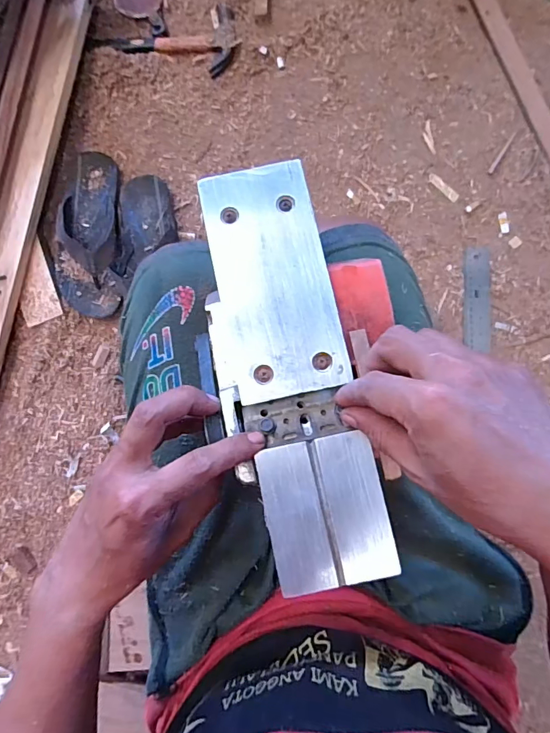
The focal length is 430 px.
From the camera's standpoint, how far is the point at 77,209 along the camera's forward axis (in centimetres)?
73.7

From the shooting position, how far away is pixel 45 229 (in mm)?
756

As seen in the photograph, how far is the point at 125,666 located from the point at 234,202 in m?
0.609

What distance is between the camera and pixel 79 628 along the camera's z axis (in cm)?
26.4

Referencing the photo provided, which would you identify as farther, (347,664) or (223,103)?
(223,103)

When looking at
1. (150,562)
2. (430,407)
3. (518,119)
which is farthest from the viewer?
(518,119)

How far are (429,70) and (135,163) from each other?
53.4 cm

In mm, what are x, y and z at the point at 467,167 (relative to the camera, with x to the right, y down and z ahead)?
(320, -332, 725)

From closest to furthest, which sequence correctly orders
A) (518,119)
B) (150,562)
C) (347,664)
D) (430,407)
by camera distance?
1. (430,407)
2. (150,562)
3. (347,664)
4. (518,119)

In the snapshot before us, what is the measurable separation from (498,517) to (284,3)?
2.978ft

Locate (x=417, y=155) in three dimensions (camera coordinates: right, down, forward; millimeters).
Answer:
(242, -359, 735)

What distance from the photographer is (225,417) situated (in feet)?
0.936

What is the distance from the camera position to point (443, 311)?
28.23 inches

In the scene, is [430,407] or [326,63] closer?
[430,407]

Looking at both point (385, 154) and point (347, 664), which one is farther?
point (385, 154)

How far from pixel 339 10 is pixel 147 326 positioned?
0.744m

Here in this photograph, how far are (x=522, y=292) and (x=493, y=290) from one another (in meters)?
0.048

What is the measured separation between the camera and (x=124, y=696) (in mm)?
585

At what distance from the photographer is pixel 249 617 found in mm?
372

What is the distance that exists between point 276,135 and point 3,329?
580 mm

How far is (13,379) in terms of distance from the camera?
2.493 feet

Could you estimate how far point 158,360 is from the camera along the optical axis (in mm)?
353

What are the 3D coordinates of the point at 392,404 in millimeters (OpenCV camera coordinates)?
(61, 19, 225)
